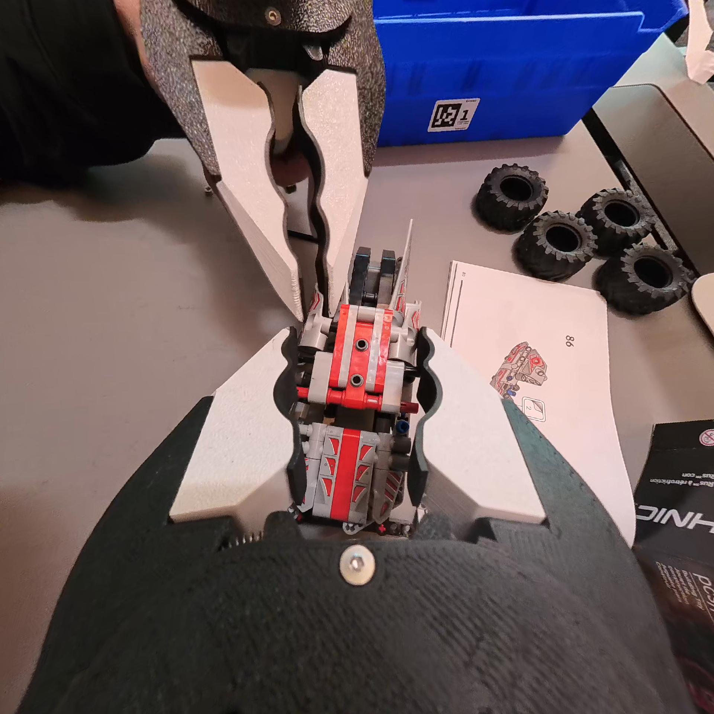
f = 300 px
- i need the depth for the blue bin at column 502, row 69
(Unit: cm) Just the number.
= 24.0
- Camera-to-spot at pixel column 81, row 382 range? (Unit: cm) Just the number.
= 21.5
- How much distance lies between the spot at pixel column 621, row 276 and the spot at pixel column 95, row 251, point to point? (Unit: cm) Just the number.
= 42.5
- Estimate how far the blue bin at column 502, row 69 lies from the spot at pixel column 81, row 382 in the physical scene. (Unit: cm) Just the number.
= 40.1
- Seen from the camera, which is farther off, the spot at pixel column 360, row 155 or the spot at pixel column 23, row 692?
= spot at pixel column 23, row 692
